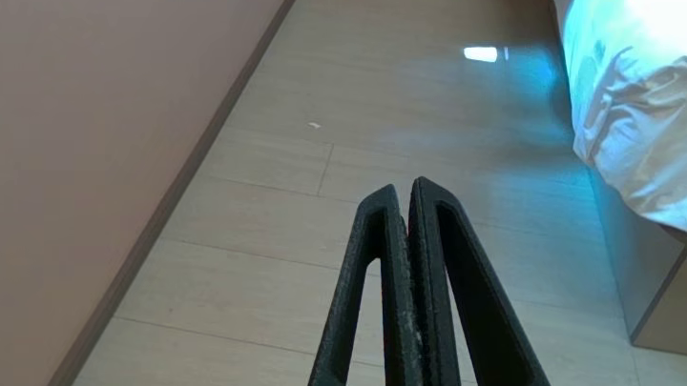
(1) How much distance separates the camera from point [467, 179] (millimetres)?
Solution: roughly 1384 mm
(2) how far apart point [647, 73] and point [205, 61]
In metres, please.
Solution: roughly 0.855 m
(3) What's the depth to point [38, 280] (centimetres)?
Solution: roughly 79.6 cm
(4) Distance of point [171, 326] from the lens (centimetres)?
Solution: roughly 100.4 cm
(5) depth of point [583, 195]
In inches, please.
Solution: roughly 54.2 in
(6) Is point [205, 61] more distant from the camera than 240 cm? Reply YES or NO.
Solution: NO
